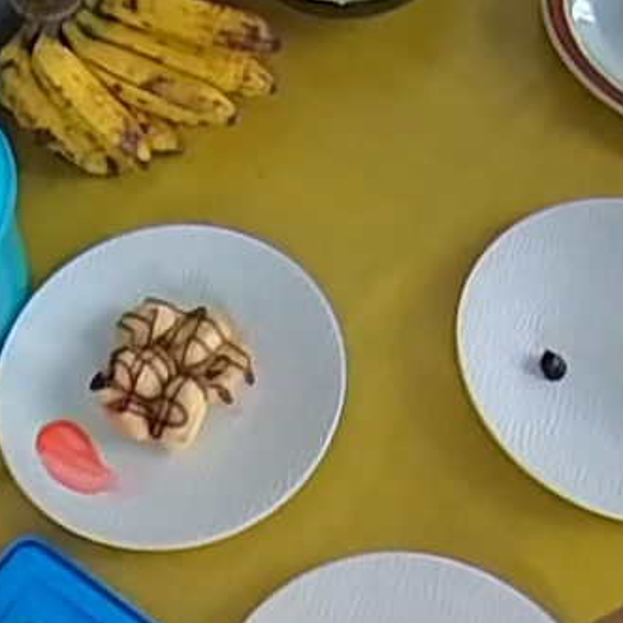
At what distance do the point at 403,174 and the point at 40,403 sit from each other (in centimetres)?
28.9

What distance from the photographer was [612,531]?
61.6 cm

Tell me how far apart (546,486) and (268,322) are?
0.616 ft

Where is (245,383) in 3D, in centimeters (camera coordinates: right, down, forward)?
(-4.0, 4.1, 66.1)

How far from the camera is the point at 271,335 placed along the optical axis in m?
0.681

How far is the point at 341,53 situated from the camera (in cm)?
81.4

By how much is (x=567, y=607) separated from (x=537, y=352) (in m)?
0.139

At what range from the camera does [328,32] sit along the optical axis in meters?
0.810

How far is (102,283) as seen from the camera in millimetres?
691

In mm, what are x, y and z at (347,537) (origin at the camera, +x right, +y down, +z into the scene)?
(19, 125, 641)

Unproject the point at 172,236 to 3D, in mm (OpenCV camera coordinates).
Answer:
(-90, -49, 703)

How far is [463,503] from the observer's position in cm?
64.1

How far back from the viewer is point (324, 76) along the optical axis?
81.5cm

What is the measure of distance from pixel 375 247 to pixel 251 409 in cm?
16.0

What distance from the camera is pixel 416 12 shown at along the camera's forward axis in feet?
2.636

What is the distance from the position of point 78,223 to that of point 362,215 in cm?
20.5

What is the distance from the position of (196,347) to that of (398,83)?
285 mm

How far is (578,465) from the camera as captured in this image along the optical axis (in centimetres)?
62.3

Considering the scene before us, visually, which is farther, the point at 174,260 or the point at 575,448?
the point at 174,260
